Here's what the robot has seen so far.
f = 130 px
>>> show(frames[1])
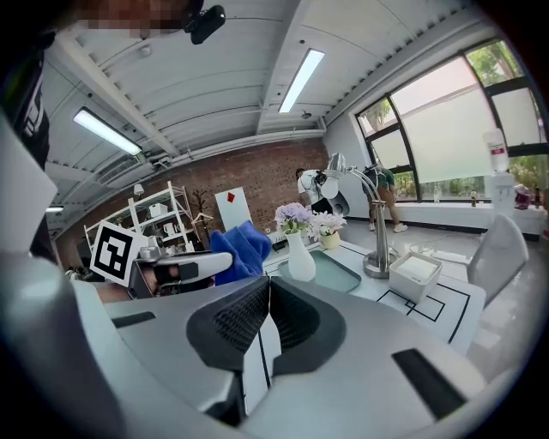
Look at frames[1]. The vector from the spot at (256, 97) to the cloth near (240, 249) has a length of 2.6m.
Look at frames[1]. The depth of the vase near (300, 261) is 0.5m.
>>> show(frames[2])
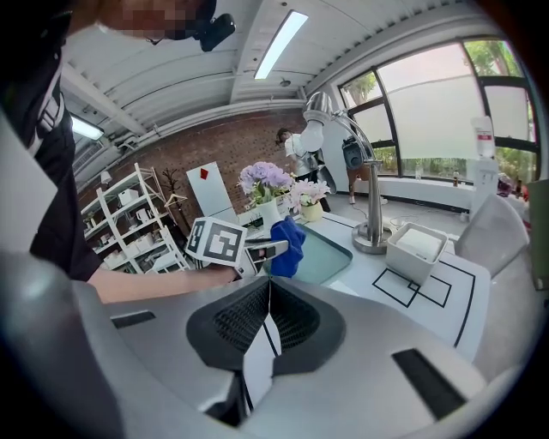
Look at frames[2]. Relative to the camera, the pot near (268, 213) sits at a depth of 0.4m.
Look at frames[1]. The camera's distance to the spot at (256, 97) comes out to 1.8m.
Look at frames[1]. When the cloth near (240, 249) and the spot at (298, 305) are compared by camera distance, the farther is the cloth near (240, 249).
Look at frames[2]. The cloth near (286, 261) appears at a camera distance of 0.3m.
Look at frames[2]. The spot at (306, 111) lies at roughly 0.2m from the camera.
